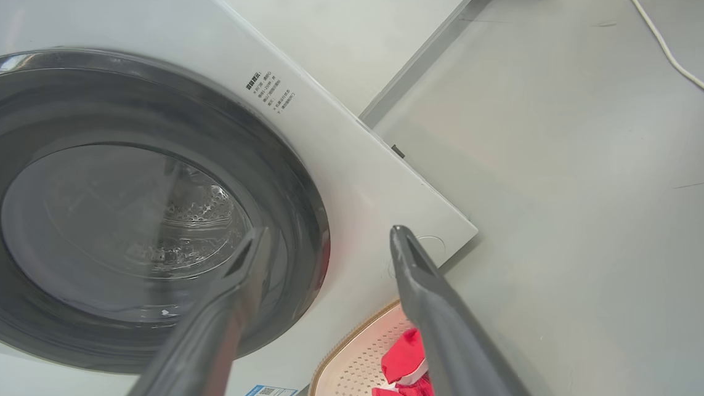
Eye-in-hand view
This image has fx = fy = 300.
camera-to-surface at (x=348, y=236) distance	19 inches
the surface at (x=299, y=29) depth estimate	33 inches
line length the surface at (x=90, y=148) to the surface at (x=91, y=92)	3 inches
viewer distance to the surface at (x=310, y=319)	22 inches
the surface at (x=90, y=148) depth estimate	13 inches
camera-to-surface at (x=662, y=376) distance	12 inches
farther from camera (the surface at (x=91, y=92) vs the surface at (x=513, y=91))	the surface at (x=513, y=91)
